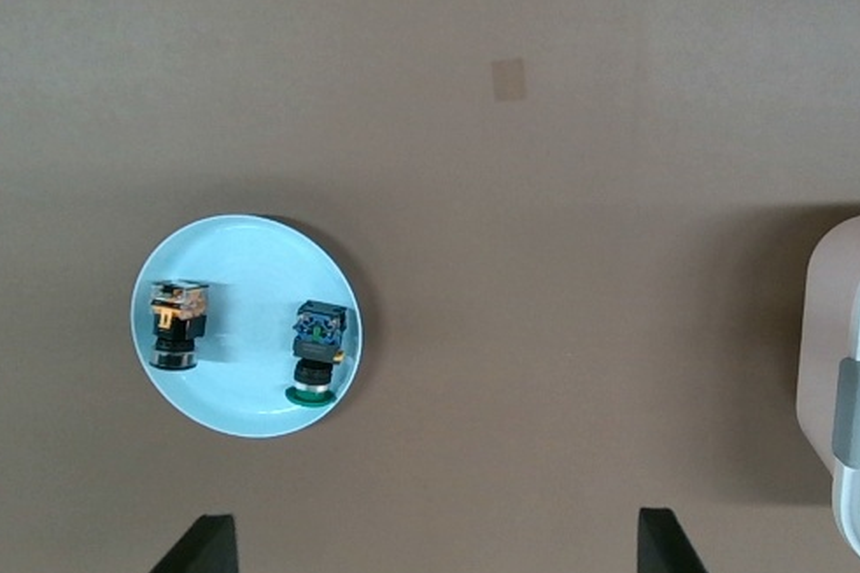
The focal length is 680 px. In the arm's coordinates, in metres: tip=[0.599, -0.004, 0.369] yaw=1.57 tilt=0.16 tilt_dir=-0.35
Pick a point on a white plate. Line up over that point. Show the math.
White plate: pixel (260, 263)
Where the gripper would land: (497, 237)
Error right in the image ≈ -0.187 m
Error up in the image ≈ -0.018 m
Image right, in the arm's axes = (cos(yaw), sin(yaw)) = (cos(1.57), sin(1.57)) = (0.001, 1.000)
Image up, in the arm's axes = (-sin(yaw), cos(yaw)) = (-1.000, 0.001)
Move = error right · image right + error up · image up = -0.187 · (0.001, 1.000) + (-0.018) · (-1.000, 0.001) = (0.018, -0.187) m
Target = tip + move = (0.599, -0.004) + (0.018, -0.187) = (0.617, -0.191) m
Length of the move = √(0.018² + (-0.187)²) = 0.188 m
Lined up to begin with (within 0.02 m)? 0.188 ≥ 0.02, so no
